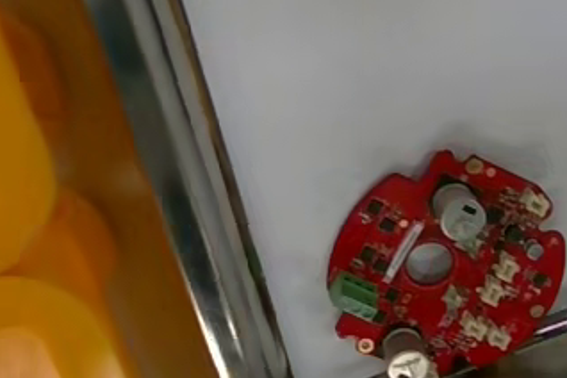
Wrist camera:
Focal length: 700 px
[request] Grasp planning: width of the round red circuit board at <448, 289> in cm? Round it.
[reply] 9 centimeters
[request] Which is the closer of the two, the round red circuit board at <448, 289> or the metal tray at <156, 77>?
[reply] The metal tray
